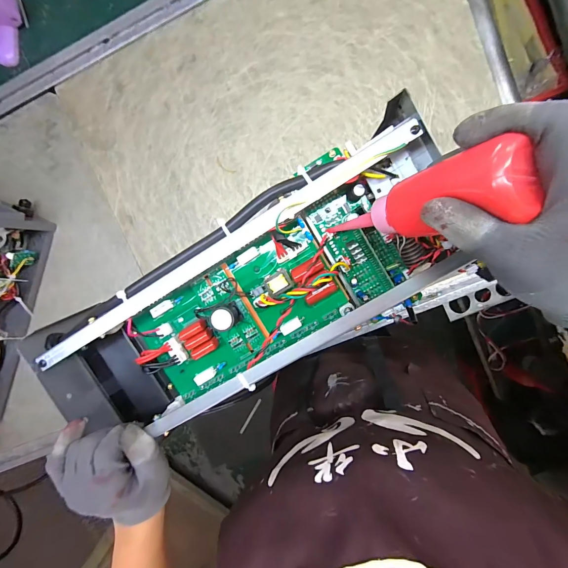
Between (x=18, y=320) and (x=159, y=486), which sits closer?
(x=159, y=486)

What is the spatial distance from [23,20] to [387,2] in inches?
24.81

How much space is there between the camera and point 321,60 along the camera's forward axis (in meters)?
0.508

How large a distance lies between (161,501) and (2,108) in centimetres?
74.3

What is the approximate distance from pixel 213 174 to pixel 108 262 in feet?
0.871

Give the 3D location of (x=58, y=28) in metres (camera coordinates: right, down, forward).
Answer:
(-0.406, -0.460, 0.544)

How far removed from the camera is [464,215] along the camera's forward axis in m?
0.166

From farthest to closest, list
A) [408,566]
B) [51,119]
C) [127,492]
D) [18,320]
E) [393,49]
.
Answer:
[18,320] → [51,119] → [393,49] → [127,492] → [408,566]

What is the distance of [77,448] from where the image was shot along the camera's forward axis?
27.7cm

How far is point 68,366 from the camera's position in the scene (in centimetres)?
32.6

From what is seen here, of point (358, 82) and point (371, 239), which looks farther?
point (358, 82)

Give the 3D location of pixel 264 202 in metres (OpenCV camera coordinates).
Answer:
(-0.017, -0.071, 0.264)

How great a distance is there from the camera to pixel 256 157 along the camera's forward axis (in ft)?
1.779

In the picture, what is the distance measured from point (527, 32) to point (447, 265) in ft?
2.384

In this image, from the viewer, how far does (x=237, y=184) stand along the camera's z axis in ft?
1.818

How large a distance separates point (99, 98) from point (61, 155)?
5.04 inches

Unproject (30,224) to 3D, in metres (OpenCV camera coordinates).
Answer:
(-0.453, -0.106, 0.539)

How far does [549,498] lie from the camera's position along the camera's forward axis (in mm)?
203

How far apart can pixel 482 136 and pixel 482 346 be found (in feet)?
3.152

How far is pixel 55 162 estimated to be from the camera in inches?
22.52

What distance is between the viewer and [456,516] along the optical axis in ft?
0.606

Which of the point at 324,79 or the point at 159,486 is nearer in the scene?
the point at 159,486

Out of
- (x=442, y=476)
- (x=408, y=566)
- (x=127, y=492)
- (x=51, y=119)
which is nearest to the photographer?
(x=408, y=566)
